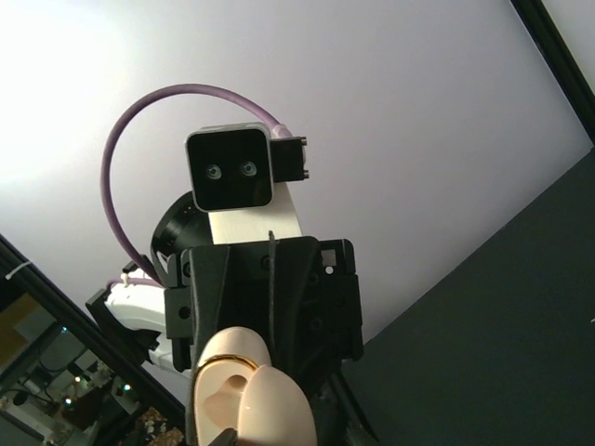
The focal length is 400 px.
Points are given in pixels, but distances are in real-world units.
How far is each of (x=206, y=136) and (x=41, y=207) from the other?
0.654m

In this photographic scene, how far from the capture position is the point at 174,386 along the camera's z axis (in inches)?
31.88

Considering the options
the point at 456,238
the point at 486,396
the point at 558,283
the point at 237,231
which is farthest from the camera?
the point at 456,238

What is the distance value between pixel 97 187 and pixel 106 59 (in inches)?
8.75

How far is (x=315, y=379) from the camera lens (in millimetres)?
195

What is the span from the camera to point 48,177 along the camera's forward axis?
2.285 feet

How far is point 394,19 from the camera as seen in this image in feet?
2.402

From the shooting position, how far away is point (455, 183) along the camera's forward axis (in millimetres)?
800

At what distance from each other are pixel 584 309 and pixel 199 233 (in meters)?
0.509

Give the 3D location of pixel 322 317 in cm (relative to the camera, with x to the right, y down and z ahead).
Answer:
(1.2, 4.8, 20.7)

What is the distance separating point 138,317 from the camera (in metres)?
0.451

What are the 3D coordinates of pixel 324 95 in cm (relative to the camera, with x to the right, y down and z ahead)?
(4.9, -23.3, 73.6)

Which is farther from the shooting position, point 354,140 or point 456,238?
point 456,238

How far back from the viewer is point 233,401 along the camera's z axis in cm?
11.8

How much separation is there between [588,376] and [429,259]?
38.0 cm

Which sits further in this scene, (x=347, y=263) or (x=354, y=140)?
(x=354, y=140)

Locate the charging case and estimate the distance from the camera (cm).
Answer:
[218,395], 11.8 cm

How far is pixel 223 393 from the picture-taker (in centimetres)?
11.8
